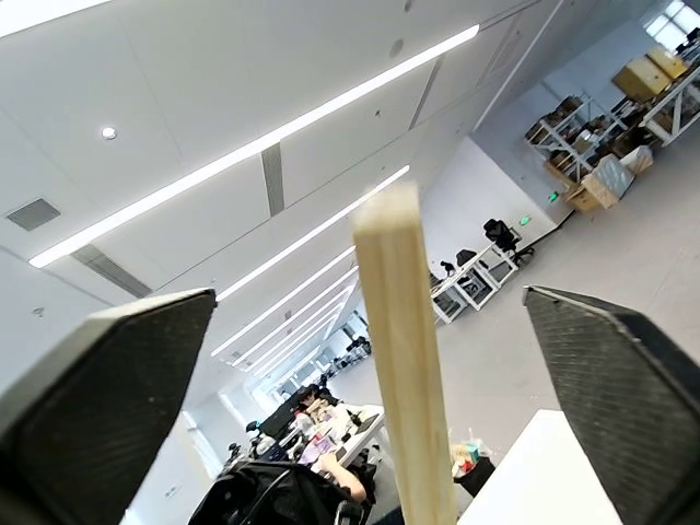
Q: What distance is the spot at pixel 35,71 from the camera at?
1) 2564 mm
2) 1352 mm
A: 2
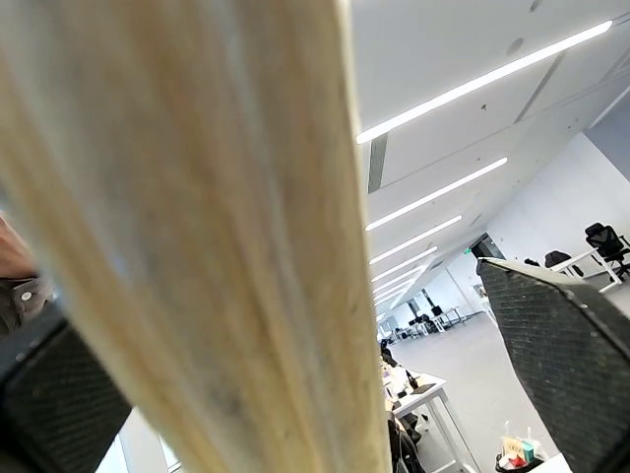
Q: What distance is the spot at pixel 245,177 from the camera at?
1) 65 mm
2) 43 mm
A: 2
